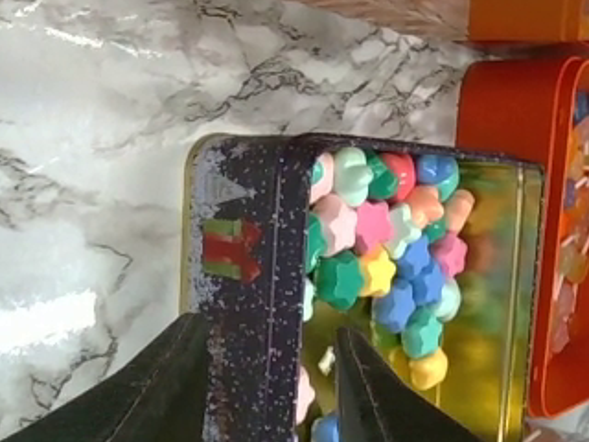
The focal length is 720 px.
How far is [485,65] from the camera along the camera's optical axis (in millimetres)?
378

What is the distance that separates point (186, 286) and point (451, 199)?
15.4 cm

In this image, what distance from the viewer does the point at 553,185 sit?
0.344 m

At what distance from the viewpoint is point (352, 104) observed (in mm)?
312

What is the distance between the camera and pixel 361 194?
0.932 feet

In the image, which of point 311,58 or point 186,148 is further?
point 311,58

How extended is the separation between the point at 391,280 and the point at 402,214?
3.1 cm

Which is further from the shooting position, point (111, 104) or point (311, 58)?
point (311, 58)

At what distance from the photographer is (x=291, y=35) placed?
0.920 ft

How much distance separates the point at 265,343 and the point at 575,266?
34.3 cm

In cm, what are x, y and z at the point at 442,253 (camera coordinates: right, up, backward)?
(7.1, -1.6, -34.4)

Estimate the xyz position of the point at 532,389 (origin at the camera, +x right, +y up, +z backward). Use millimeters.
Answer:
(118, -84, -352)

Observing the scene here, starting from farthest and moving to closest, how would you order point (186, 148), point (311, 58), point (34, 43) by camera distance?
point (311, 58), point (186, 148), point (34, 43)

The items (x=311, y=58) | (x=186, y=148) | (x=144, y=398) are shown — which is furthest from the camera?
(x=311, y=58)

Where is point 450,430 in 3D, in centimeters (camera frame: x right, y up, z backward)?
(1.9, -2.6, -8.9)

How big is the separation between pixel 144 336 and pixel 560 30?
179mm

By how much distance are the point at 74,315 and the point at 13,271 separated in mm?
25

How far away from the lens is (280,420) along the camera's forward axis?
21.9 centimetres

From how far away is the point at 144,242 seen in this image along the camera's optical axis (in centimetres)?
23.7

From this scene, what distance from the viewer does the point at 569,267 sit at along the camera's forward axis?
494 millimetres

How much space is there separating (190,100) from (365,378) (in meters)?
0.159

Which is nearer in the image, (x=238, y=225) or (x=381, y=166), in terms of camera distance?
(x=238, y=225)

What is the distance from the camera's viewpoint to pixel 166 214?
24.4cm
